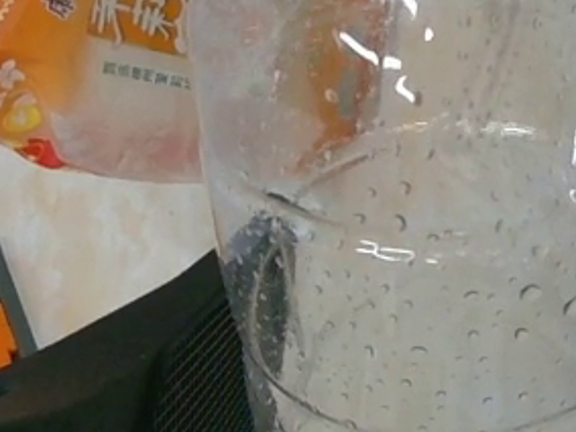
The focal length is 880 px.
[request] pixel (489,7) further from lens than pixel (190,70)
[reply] no
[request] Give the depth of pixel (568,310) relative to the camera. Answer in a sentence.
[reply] That's 9.1 cm.
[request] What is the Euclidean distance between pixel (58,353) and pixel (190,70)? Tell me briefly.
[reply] Approximately 21.0 cm.
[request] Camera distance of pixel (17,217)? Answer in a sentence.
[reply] Its depth is about 53.0 cm.
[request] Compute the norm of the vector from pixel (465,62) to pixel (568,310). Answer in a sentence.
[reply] The distance is about 2.9 cm.
